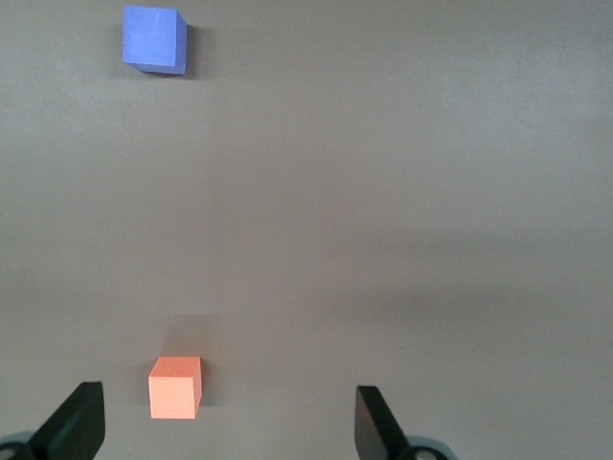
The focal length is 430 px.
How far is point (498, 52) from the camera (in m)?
0.530
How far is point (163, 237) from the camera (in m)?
0.586
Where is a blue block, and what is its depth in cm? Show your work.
Pixel: (154, 30)
Edges: (123, 38), (186, 42)
Span in the image = √((186 - 123)² + (42 - 38)²) = 63 px
Physical span ≈ 7.1 cm
Distance from the camera = focal length · physical span / span in the image = 430 · 7.1 / 63 = 48.5 cm
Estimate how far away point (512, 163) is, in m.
0.559
